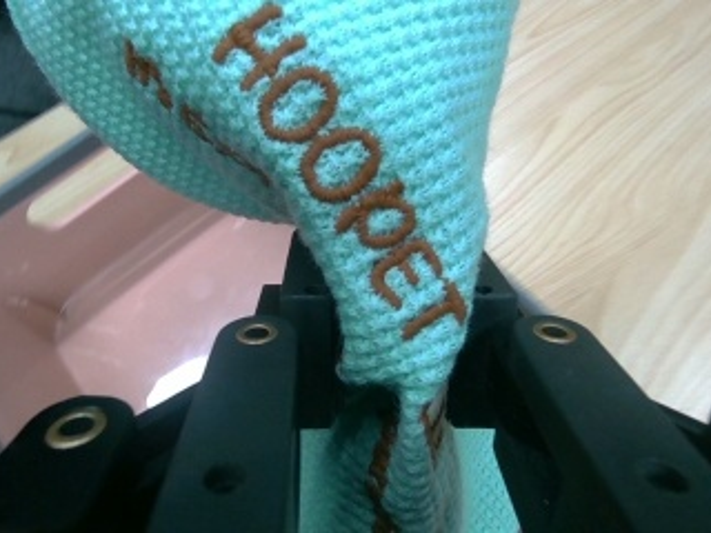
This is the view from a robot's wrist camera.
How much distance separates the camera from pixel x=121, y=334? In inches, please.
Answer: About 11.1 inches.
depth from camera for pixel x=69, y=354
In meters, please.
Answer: About 0.280 meters.
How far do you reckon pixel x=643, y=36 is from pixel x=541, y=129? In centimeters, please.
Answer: About 11.5 centimeters.
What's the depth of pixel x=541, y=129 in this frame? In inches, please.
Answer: About 12.7 inches.
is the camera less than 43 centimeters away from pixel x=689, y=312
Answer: Yes.
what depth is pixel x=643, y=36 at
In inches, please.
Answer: About 13.7 inches.
